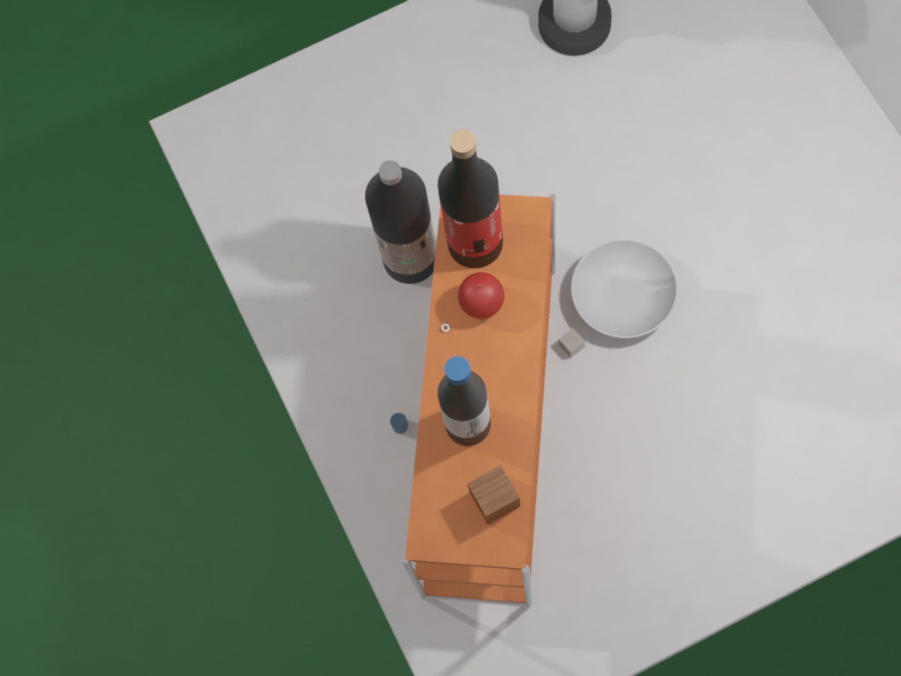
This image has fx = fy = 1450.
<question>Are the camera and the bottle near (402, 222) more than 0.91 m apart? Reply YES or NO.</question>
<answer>YES</answer>
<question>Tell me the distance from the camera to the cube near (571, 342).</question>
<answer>The cube near (571, 342) sits about 2.17 m away.</answer>
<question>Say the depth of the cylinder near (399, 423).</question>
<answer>It's about 2.15 m away.</answer>
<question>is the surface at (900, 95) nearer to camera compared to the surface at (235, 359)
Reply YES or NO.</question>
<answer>YES</answer>
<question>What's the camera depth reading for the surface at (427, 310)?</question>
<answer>Close to 2.24 m.</answer>
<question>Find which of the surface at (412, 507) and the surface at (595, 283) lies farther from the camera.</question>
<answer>My answer is the surface at (595, 283).</answer>
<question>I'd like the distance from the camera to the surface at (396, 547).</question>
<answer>It's roughly 2.12 m from the lens.</answer>
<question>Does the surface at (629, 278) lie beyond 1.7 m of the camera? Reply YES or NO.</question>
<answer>YES</answer>
